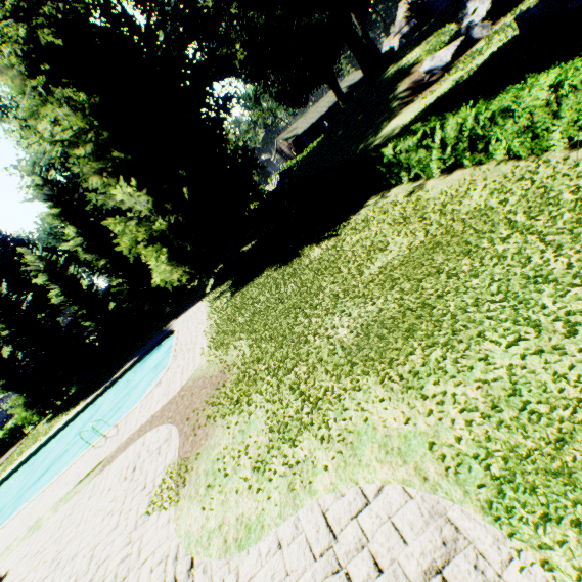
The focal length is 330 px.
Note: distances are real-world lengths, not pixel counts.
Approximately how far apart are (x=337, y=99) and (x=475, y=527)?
65762 mm

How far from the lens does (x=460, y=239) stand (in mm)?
8147

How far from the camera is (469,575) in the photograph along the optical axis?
3295mm

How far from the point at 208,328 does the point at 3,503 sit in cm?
2272

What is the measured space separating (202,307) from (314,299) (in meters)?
13.7

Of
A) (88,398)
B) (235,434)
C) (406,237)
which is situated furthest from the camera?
(88,398)

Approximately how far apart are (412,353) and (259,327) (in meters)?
7.11

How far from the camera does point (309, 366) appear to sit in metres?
8.13

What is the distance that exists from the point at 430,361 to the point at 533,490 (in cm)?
249

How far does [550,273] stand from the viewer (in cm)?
563

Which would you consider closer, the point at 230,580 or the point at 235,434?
the point at 230,580

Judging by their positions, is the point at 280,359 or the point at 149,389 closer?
the point at 280,359

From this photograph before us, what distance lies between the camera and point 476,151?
36.7 feet

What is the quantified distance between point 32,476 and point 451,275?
3173 cm

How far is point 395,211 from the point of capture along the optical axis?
12.7 metres

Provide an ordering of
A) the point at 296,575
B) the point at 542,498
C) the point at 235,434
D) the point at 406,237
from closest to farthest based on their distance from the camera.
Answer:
the point at 542,498 < the point at 296,575 < the point at 235,434 < the point at 406,237

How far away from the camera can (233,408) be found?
29.3 feet

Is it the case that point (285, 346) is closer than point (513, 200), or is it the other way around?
point (513, 200)

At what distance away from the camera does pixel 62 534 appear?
9.81m

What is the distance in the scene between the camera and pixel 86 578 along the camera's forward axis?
7305mm

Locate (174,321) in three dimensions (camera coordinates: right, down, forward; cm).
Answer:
(-934, 252, 2570)

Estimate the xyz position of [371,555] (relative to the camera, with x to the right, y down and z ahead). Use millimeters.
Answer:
(1002, 3314, 3983)

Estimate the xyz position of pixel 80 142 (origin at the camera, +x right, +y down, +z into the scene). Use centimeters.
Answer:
(-1191, -831, 1842)
